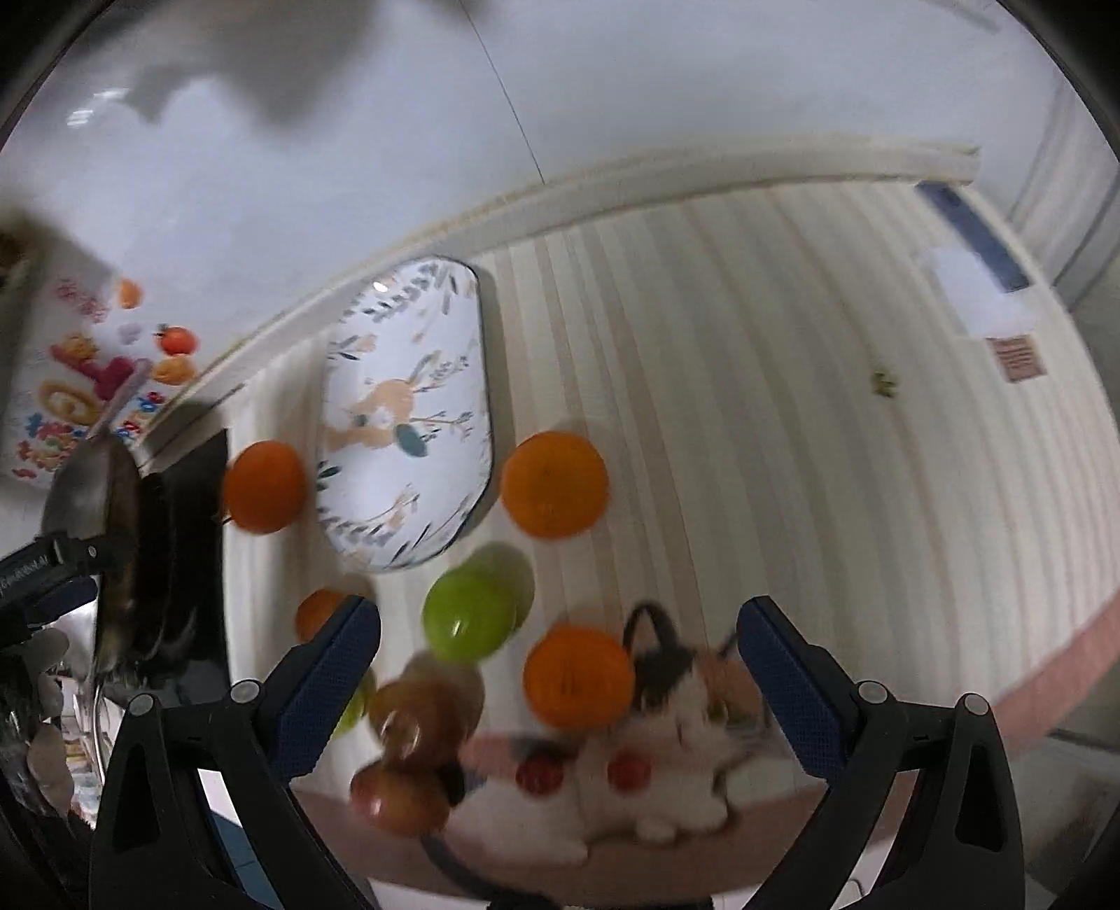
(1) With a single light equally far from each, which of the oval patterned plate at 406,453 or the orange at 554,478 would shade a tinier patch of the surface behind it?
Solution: The orange.
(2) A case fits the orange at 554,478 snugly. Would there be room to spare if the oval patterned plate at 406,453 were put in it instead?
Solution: No.
